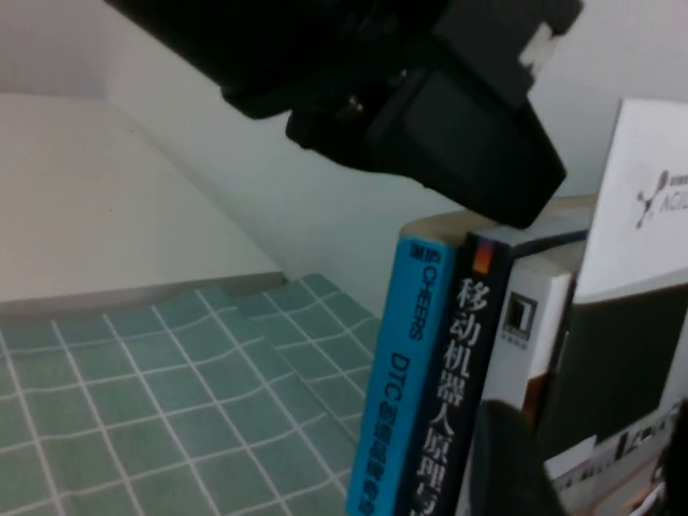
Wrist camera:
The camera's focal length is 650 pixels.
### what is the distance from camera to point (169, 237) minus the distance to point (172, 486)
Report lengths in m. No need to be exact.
0.29

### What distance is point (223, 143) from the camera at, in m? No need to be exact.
0.81

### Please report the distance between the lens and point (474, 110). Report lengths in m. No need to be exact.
0.15

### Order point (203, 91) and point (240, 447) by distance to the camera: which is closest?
point (240, 447)

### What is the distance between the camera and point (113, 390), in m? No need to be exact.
0.46

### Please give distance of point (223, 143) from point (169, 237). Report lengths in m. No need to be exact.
0.18

